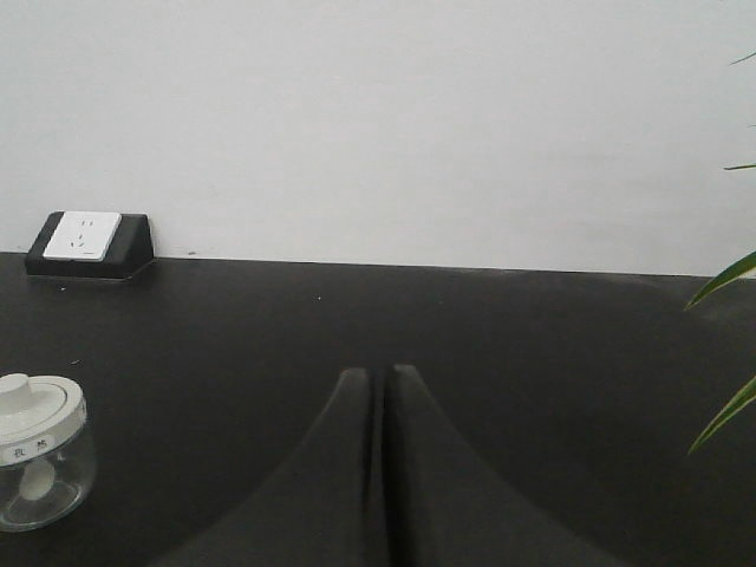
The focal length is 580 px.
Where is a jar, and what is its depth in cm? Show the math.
Position in the image: (49, 466)
Opposite edges: (48, 376), (48, 523)
Size in the image = 523 - 376 = 147 px
True size ~ 10.2 cm
Distance = focal length * true size / size in the image = 580 * 10.2 / 147 = 40.2 cm
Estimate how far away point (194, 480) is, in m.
0.457
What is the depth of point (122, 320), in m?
0.702
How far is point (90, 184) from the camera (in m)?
0.869
